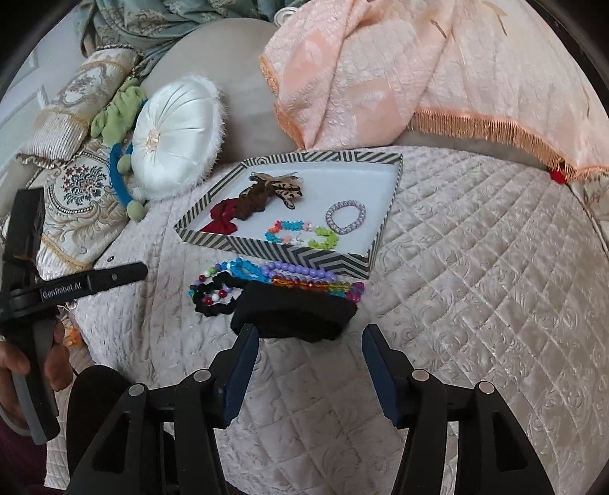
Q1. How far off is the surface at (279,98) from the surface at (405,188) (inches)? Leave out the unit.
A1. 13.6

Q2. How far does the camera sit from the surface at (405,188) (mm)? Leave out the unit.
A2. 318

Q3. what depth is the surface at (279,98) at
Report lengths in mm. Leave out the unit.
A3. 415

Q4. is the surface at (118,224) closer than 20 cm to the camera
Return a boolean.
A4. false

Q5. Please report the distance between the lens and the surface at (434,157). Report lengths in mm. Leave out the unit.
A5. 362

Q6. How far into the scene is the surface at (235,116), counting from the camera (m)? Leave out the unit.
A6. 0.526

